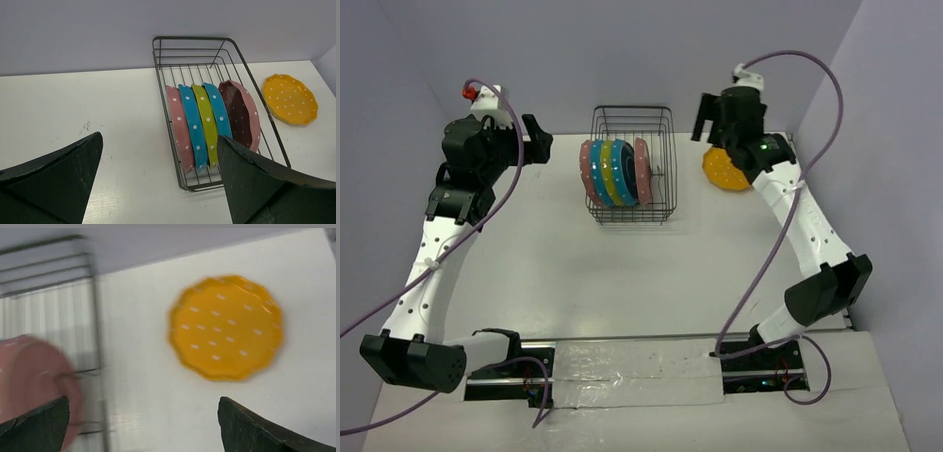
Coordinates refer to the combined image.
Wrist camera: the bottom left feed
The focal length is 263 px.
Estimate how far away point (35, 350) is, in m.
0.345
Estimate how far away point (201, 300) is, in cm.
49.3
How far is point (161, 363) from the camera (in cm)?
48.8
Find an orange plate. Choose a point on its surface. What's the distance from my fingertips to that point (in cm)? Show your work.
Where the fingertips would meet: at (142, 402), depth ≈ 14.9 cm
Orange plate: at (225, 326), depth ≈ 47.9 cm
Forward = object depth - fingertip depth = 47.9 - 14.9 = 33.0 cm
Right of the fingertips ≈ 13.9 cm
Down from the fingertips ≈ -9.8 cm
Total distance = sqrt(forward^2 + right^2 + down^2) = sqrt(33.0^2 + 13.9^2 + (-9.8)^2) = 37.1 cm
